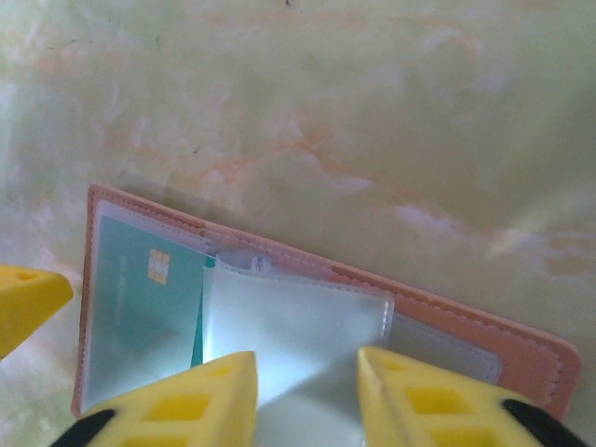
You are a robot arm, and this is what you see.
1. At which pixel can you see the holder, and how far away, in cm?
(447, 321), 8.7 cm
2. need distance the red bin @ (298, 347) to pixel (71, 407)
I can't see the red bin here.
